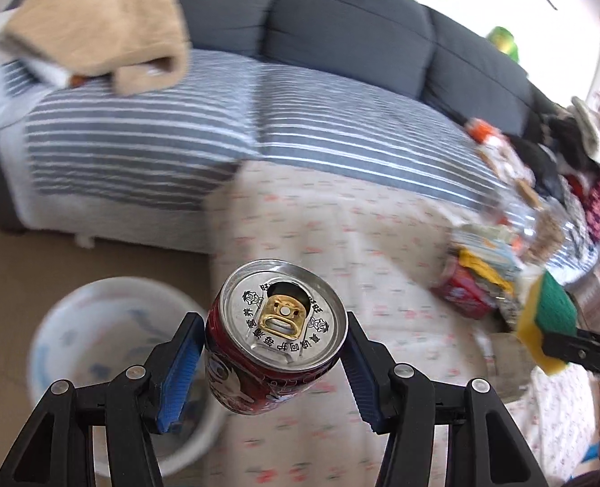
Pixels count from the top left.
how much behind the spot at pixel (218, 374) is the spot at pixel (259, 418)
In centimetres, please. Roughly is fine. Spell it out. eight centimetres
How far does the camera sit from the spot at pixel (312, 126) in centimetres? Roughly is fine. Spell it out. forty-two centimetres
How distant is the spot at pixel (259, 418) from the spot at pixel (312, 126) in centimetres? Roughly is fine. Spell it out. forty-one centimetres
Farther one, the spot at pixel (182, 123) or the spot at pixel (276, 101)? the spot at pixel (276, 101)
Compute the depth of the spot at pixel (350, 234) in camera coordinates. In centimetres, please. Roughly is fine. Spell it out. thirty-three centimetres
Depth estimate for the spot at pixel (424, 89), please. In centimetres, please. Roughly is fine. Spell it out. eighty-one centimetres
What's the 3D distance the spot at pixel (218, 374) to the spot at pixel (424, 89) in centimetres? Roughly is fine. Spell it out. one hundred six centimetres
Find the distance between the spot at pixel (276, 101) and the spot at pixel (182, 123). In centimetres, please. Roughly is fine. Spell it out. twenty centimetres
